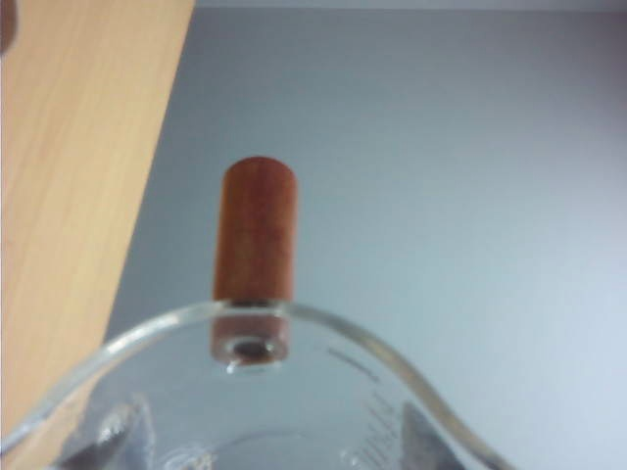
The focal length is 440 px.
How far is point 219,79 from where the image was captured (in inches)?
81.84

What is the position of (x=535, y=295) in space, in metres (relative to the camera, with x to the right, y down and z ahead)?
(0.703, 0.200, 1.455)

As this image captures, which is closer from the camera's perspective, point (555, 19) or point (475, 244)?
point (475, 244)

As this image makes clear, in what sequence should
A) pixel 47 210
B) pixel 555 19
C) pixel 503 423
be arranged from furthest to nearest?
pixel 555 19 → pixel 503 423 → pixel 47 210

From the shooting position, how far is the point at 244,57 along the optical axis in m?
2.111

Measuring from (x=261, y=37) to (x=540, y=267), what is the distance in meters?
1.605

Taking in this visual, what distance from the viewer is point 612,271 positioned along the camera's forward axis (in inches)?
56.96

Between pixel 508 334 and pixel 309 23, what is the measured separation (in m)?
1.638

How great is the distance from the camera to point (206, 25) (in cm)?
223.7

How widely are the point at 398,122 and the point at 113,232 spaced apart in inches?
57.94

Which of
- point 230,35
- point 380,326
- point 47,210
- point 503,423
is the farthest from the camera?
point 230,35

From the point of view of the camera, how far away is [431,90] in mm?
1858

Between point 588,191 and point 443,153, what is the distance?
0.515 m

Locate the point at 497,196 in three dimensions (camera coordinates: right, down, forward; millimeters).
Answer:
(644, -135, 1616)

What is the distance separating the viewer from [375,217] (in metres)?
1.662

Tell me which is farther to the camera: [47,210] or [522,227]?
[522,227]

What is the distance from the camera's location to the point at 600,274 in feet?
4.751

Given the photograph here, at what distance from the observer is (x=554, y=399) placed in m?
1.329

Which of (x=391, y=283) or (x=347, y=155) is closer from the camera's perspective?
(x=391, y=283)

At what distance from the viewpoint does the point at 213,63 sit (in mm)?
2127

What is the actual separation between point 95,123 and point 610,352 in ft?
4.919

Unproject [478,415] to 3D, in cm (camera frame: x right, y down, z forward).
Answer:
(47.8, 54.6, 134.3)

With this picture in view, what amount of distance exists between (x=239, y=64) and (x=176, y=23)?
1498 millimetres
